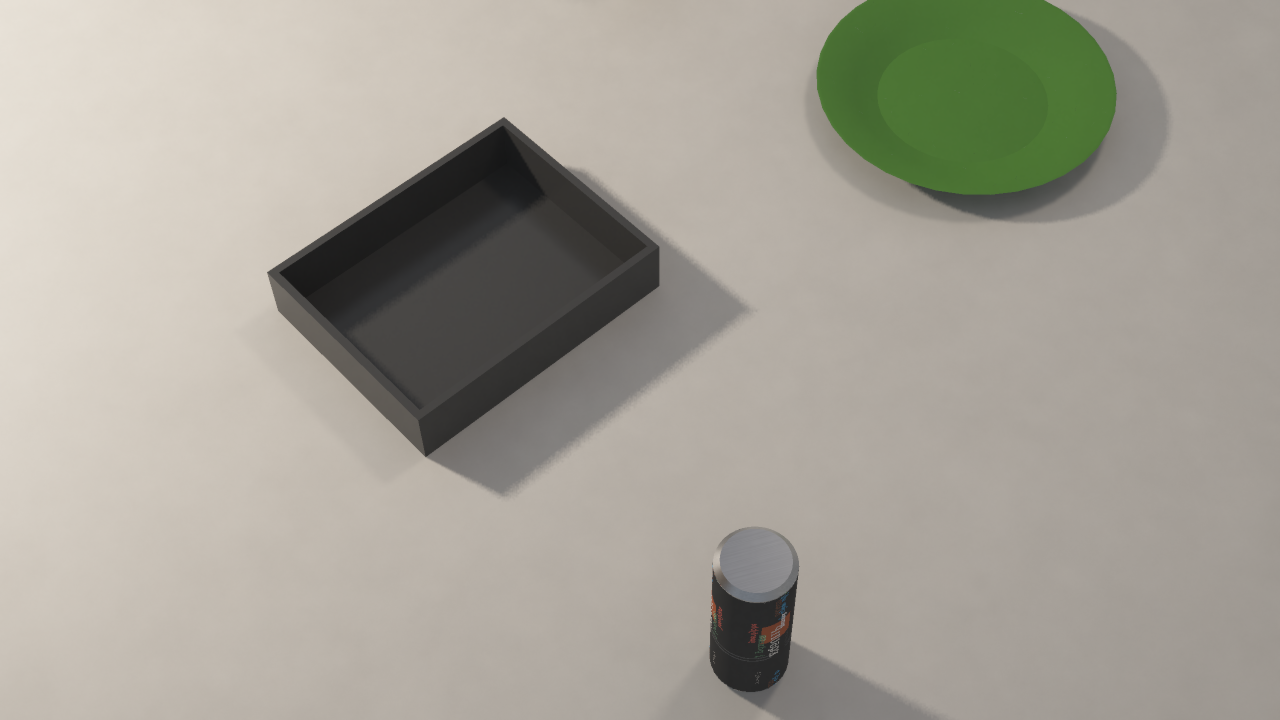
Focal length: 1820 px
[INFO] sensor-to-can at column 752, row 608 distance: 1.11 m
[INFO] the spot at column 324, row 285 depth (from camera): 1.41 m
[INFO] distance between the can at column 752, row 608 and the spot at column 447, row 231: 0.47 m
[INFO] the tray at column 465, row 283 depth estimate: 1.41 m
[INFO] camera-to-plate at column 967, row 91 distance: 1.52 m
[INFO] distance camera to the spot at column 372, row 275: 1.42 m
